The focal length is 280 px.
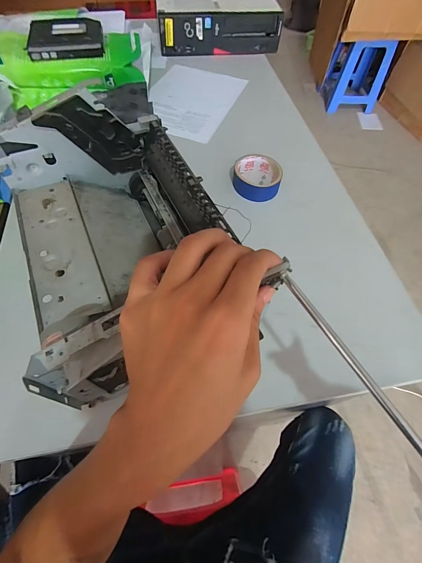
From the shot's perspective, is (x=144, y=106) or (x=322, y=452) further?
(x=322, y=452)

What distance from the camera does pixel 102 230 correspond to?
0.36 m

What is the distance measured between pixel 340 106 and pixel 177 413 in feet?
8.92

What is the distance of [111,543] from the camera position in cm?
21.9

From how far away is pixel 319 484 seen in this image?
0.48 metres

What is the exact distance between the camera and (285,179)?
1.720 feet

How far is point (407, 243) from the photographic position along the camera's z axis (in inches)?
57.61

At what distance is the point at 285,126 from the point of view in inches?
23.08

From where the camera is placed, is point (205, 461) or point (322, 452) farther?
point (205, 461)

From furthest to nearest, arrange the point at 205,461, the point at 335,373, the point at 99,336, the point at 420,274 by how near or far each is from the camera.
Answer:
the point at 420,274
the point at 205,461
the point at 335,373
the point at 99,336

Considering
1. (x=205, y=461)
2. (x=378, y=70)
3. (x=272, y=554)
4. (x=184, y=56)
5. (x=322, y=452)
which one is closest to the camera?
(x=272, y=554)

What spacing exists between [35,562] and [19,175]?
39.9 centimetres

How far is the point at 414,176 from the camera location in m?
1.76

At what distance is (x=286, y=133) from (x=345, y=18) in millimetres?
1816

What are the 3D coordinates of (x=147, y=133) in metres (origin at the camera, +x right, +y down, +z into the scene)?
(-0.088, -0.205, 0.390)

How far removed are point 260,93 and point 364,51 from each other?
2.06m

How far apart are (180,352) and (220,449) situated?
976mm

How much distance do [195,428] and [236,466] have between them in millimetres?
963

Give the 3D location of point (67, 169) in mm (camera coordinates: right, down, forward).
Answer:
(-197, -154, 388)

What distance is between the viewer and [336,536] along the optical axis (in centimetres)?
44.1

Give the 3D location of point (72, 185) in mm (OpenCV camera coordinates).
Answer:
(-193, -134, 392)

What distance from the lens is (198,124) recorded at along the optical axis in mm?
629

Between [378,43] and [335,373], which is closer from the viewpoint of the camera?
[335,373]
